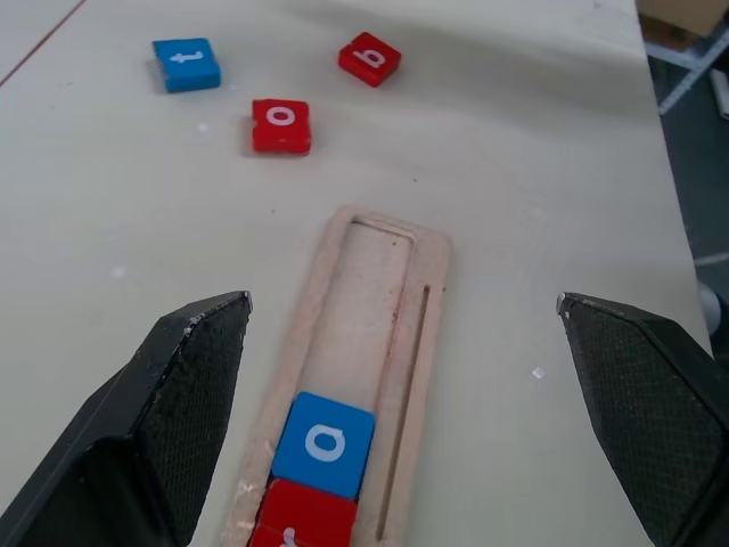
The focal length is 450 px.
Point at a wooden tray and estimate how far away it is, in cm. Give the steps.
Position in the image: (360, 344)
Edges: (278, 373), (423, 415)
Size in pixels = sqrt((423 - 278)**2 + (415 - 373)**2) = 151 px
True size ~ 5.9 cm
Depth = focal length * true size / size in pixels = 450 * 5.9 / 151 = 17.6 cm
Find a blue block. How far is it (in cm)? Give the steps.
Position in the image: (322, 450)
Edges: (312, 486), (337, 402)
Size in pixels = sqrt((337 - 312)**2 + (486 - 402)**2) = 88 px
True size ~ 3.0 cm
Depth = focal length * true size / size in pixels = 450 * 3.0 / 88 = 15.3 cm
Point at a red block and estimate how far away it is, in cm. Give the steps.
Position in the image: (368, 57)
Edges: (347, 45), (391, 72)
Size in pixels = sqrt((391 - 347)**2 + (72 - 45)**2) = 52 px
True size ~ 3.2 cm
Depth = focal length * true size / size in pixels = 450 * 3.2 / 52 = 27.7 cm
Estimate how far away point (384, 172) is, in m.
0.24
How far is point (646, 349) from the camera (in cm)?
7.2
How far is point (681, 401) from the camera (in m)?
0.06
